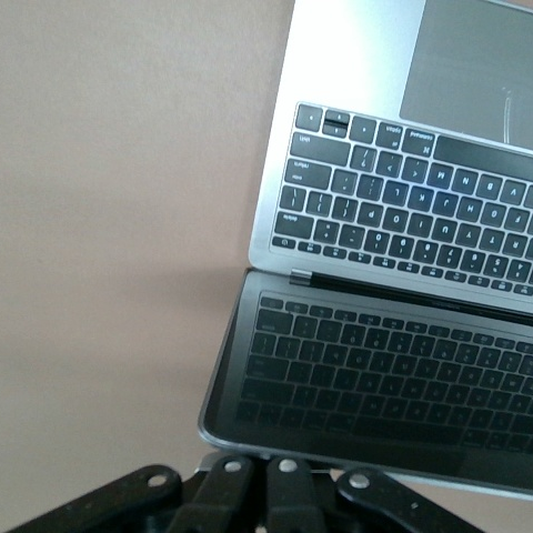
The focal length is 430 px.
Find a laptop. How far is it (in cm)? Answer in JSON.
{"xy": [451, 247], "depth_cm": 31.7}
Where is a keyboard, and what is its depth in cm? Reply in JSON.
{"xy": [379, 193], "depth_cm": 30.5}
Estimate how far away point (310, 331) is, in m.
0.231
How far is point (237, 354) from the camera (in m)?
0.191
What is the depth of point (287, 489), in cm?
10.6
